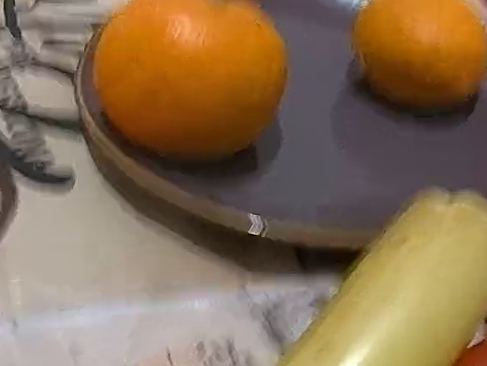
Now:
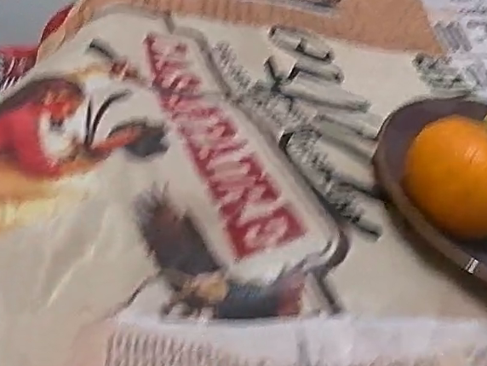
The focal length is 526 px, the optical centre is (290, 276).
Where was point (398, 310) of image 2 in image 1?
[83, 297]
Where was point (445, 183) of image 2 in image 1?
[134, 85]
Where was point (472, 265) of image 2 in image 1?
[194, 205]
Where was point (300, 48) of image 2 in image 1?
out of view
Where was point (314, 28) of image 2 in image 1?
out of view
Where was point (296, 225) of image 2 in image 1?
out of view
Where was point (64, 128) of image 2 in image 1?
out of view
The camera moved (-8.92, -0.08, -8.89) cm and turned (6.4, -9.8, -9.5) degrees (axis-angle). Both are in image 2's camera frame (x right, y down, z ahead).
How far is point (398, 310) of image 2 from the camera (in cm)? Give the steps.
In image 1: (83, 297)
Lens distortion: too large to triangulate
Depth by eye ≈ 24.6 cm
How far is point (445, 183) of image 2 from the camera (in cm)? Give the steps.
In image 1: (134, 85)
Lens distortion: too large to triangulate
Depth by eye ≈ 24.8 cm
